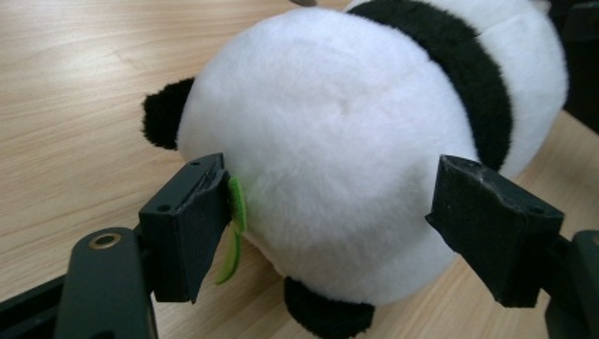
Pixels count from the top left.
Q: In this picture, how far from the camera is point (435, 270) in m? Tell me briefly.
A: It's 0.117 metres away.
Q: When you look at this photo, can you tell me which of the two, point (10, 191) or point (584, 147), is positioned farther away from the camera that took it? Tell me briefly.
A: The more distant is point (584, 147).
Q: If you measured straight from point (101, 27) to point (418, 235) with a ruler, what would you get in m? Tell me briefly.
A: That's roughly 0.275 metres.
